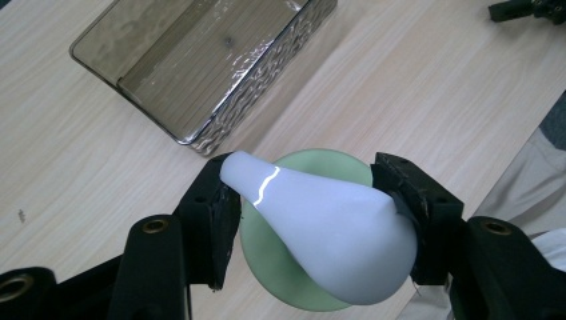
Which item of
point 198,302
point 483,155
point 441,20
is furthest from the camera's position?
point 441,20

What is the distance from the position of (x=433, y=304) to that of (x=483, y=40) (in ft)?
1.097

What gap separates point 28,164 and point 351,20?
0.422 m

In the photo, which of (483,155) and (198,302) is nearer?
(198,302)

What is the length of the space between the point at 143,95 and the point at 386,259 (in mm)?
347

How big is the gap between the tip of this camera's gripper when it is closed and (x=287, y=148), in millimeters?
223

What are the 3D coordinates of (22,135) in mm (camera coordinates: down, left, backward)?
(-29, 307, -338)

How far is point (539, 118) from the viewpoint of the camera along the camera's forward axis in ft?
1.120

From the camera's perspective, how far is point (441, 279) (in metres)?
0.079

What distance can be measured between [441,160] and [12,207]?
19.28 inches

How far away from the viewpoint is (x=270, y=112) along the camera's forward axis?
342mm

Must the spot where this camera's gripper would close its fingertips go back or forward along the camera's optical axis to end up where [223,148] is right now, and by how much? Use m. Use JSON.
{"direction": "forward", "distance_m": 0.221}

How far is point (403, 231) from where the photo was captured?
0.079 meters

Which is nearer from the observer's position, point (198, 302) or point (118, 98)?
point (198, 302)

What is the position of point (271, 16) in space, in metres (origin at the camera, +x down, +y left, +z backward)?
(-0.180, 0.014, -0.361)

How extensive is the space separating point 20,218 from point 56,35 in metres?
0.225

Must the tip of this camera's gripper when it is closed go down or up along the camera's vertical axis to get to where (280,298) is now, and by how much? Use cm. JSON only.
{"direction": "down", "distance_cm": 5.8}

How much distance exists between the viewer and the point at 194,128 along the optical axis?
33.8 cm

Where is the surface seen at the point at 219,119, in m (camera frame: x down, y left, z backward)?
(-0.039, 0.060, -0.276)

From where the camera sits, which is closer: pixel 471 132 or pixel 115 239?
pixel 115 239

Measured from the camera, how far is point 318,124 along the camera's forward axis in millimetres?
340

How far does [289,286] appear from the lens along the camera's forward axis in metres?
0.136

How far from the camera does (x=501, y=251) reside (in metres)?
0.060

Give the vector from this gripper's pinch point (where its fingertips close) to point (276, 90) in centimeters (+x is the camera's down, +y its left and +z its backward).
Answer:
(-9.2, 1.7, -23.3)

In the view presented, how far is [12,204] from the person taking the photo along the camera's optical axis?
0.324m

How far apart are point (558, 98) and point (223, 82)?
1.323 feet

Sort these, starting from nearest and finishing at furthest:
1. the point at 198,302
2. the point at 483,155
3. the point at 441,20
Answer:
the point at 198,302 → the point at 483,155 → the point at 441,20
